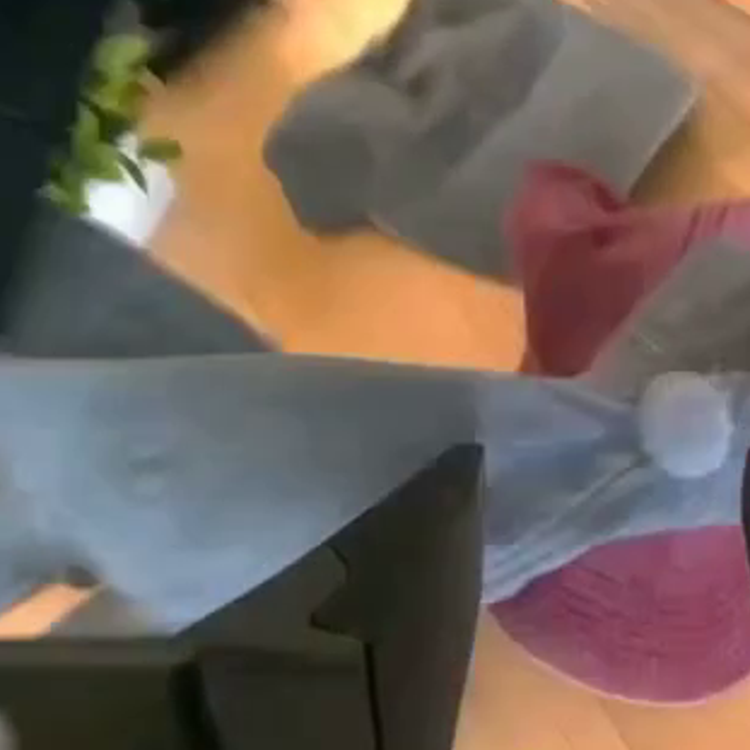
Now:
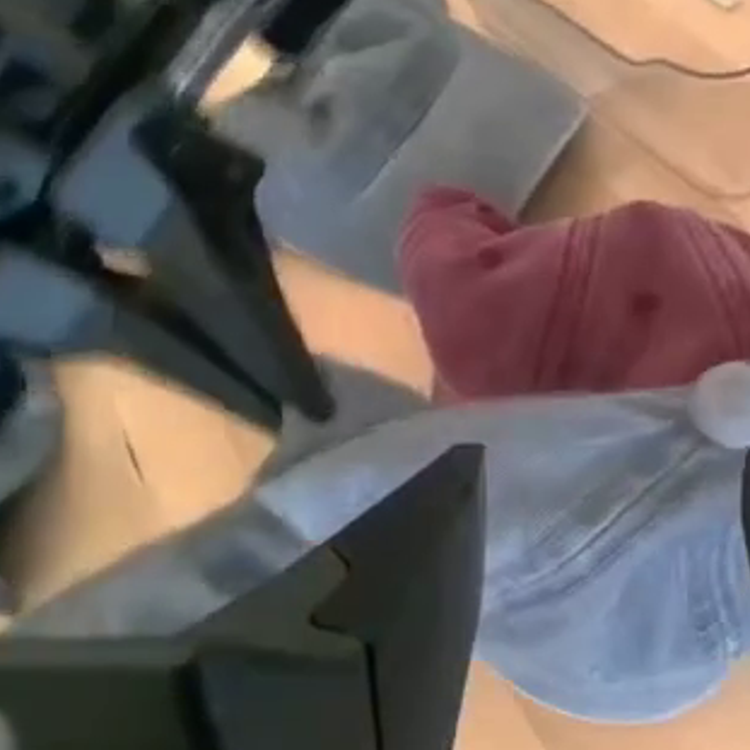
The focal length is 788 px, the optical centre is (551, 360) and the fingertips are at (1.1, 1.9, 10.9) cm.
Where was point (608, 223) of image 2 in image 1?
[721, 207]
